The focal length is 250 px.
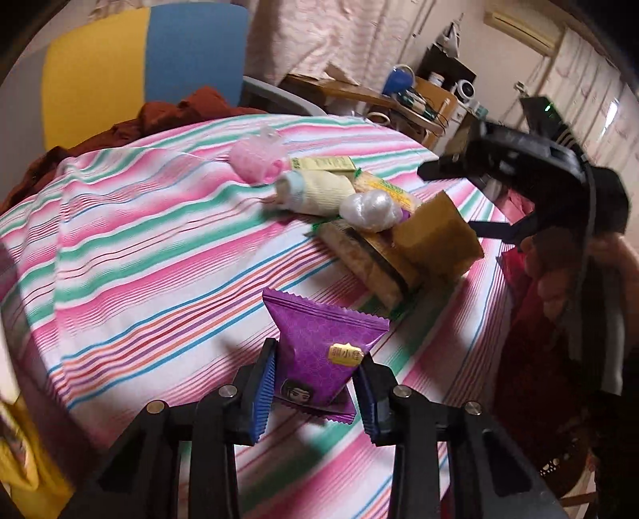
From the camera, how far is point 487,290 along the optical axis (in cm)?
23.4

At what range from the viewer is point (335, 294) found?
0.179 meters

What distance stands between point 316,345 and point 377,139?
1.544ft

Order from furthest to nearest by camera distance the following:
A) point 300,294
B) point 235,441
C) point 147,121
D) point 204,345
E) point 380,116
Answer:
1. point 380,116
2. point 147,121
3. point 300,294
4. point 204,345
5. point 235,441

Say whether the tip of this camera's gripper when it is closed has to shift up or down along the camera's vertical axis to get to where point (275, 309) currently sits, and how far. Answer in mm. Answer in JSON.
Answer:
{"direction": "up", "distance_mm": 21}

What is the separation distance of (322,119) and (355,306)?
0.388 metres

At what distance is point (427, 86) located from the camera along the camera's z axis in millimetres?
1253

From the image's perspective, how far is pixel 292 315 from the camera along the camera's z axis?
0.330 feet

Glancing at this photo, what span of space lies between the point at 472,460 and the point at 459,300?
19.7cm

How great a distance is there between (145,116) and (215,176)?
1.398 ft

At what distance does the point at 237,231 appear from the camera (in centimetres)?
19.2

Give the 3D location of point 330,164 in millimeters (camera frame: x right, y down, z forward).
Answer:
(17, -119, 238)

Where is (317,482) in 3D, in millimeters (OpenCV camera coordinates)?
(1, 111, 98)

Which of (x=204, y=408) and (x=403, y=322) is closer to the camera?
(x=204, y=408)

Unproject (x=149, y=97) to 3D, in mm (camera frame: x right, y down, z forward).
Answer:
(-490, -533, 450)

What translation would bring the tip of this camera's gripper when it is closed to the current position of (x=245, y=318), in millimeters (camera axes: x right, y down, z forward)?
(-44, -9, 19)

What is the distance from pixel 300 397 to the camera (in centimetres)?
10.4

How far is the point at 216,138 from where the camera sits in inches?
10.65

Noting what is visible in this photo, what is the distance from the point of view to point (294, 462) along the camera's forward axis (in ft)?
0.339

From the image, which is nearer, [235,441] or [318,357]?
[235,441]

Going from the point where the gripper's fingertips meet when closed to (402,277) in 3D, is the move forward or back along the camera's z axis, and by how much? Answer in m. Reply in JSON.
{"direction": "forward", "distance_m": 0.048}

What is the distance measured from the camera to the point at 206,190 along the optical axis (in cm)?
20.9

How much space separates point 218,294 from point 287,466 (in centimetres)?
11.5

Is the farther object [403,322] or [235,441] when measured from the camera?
[403,322]

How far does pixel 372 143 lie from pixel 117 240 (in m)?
0.426

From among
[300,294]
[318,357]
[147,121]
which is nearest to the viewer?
[318,357]

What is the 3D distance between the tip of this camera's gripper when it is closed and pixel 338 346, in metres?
0.038
